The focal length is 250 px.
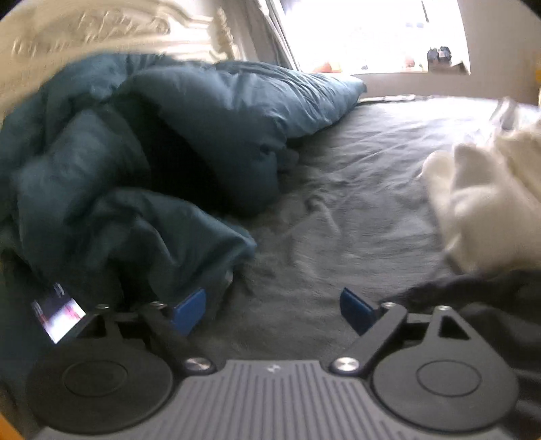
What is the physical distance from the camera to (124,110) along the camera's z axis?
322 mm

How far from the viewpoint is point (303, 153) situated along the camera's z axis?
0.646 meters

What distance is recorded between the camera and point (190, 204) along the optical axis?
0.954ft

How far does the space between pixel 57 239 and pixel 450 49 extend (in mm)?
2651

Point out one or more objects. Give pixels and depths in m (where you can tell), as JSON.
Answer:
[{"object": "carved cream headboard", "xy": [101, 30]}, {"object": "small phone-like screen", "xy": [57, 311]}, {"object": "bunched teal duvet", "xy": [135, 169], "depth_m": 0.328}, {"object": "dark garment", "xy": [490, 304]}, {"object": "cream garment", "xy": [479, 196], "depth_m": 0.218}]

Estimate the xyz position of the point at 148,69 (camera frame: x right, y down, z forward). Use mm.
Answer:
(-230, -296, 352)

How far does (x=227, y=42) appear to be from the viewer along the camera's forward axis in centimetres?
124.6

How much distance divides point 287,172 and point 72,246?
46.0cm

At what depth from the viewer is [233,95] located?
364 mm

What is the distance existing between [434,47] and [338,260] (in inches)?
98.30

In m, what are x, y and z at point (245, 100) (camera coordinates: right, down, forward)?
(-0.045, -0.209, 0.364)

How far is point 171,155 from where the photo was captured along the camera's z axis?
1.230ft

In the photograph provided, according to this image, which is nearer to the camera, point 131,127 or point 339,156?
point 131,127

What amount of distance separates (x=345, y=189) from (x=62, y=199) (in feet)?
1.496

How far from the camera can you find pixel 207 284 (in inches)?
10.52

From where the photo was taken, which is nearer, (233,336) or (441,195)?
(233,336)

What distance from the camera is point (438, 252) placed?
0.274 metres

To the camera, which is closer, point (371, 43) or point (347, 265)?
point (347, 265)
